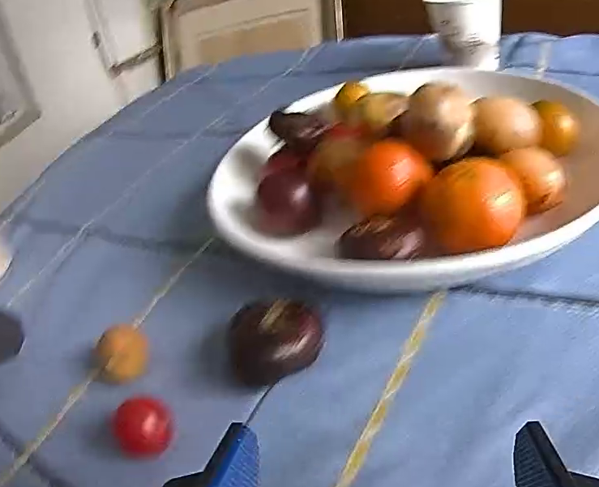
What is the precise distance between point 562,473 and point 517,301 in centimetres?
14.6

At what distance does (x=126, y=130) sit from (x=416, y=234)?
0.49 metres

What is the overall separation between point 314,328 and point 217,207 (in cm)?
10.7

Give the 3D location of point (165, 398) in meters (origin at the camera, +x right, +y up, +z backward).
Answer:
(-0.067, -0.072, -0.227)

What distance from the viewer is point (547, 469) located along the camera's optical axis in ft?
0.27

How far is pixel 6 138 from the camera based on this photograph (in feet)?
4.17

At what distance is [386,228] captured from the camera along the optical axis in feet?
0.75

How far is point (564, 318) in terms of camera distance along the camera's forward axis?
0.649 ft

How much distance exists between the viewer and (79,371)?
26.4 centimetres

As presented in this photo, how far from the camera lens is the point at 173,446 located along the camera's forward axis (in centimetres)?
20.3

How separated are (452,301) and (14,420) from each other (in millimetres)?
255

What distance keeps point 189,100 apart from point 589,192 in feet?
1.71

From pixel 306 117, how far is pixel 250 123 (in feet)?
0.63

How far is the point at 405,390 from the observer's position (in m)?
0.19

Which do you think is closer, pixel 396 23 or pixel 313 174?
pixel 313 174

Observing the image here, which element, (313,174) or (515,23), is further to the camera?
(515,23)

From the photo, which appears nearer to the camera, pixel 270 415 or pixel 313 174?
pixel 270 415

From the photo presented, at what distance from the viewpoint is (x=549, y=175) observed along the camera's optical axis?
227mm

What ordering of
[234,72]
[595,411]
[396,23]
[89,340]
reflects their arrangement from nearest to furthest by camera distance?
[595,411], [89,340], [234,72], [396,23]

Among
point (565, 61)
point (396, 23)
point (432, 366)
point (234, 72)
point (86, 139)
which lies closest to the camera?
point (432, 366)

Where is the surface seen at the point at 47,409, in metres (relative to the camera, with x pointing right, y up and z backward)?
(-0.147, -0.087, -0.247)

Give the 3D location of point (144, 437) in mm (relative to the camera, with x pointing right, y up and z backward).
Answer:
(-69, -80, -195)

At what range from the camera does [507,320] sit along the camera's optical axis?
20.7 centimetres
